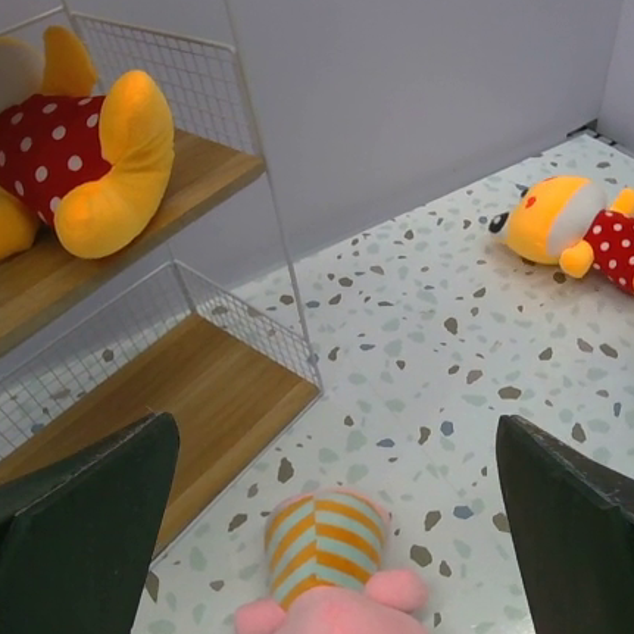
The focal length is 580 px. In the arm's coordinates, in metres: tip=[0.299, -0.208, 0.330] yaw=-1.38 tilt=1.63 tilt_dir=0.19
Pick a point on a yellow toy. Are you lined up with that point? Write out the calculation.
Yellow toy: at (9, 147)
Going straight down, the gripper lands: below the image
Error right in the image ≈ -0.185 m
Error up in the image ≈ 0.202 m
Image right, in the arm's axes = (cos(yaw), sin(yaw)) = (cos(-1.38), sin(-1.38)) = (0.190, -0.982)
Image up, in the arm's axes = (-sin(yaw), cos(yaw)) = (0.982, 0.190)
Move = error right · image right + error up · image up = -0.185 · (0.190, -0.982) + 0.202 · (0.982, 0.190) = (0.163, 0.220) m
New position = tip + move = (0.299, -0.208) + (0.163, 0.220) = (0.462, 0.012) m
Length of the move = √(0.163² + 0.220²) = 0.274 m
Lined up (within 0.02 m)? 0.274 ≥ 0.02, so no
